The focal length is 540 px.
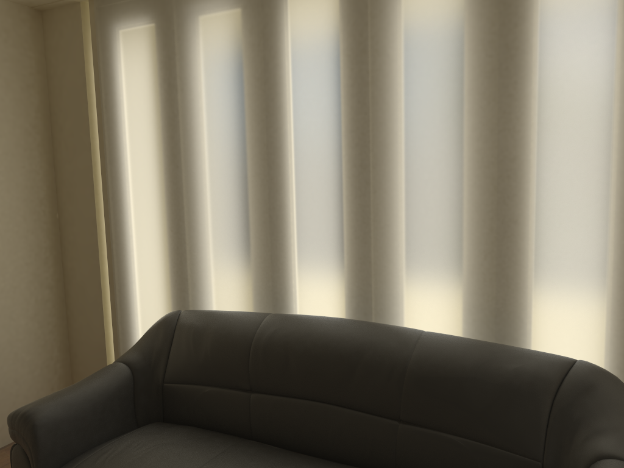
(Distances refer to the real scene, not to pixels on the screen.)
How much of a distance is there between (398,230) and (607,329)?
35.5 inches

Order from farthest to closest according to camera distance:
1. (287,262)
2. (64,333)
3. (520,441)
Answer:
(64,333) → (287,262) → (520,441)

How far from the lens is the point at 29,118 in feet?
10.8

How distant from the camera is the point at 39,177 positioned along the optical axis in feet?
11.0

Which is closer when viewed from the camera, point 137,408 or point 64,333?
point 137,408

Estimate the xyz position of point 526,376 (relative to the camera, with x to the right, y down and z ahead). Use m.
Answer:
(0.76, 0.51, 1.91)

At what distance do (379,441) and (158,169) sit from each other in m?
1.87

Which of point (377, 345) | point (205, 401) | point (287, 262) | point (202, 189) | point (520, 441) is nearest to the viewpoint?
point (520, 441)

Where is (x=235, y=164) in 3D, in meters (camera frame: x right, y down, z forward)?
(-0.39, -0.36, 2.77)

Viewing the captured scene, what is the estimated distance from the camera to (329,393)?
2176 millimetres

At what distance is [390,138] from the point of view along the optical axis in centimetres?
237

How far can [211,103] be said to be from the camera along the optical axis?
2.80 meters

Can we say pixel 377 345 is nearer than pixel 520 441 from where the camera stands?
No

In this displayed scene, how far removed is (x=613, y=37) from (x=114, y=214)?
266 centimetres

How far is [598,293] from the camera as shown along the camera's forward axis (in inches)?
81.3

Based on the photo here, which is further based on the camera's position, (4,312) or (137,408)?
(4,312)

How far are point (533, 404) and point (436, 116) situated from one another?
118 cm

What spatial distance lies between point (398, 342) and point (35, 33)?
2.86 metres

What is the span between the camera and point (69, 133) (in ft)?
11.0

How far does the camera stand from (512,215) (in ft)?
7.14

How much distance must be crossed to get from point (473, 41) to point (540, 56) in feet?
0.88

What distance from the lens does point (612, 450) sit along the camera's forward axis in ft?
5.52

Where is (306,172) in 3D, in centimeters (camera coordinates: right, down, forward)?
(-2, -30, 259)
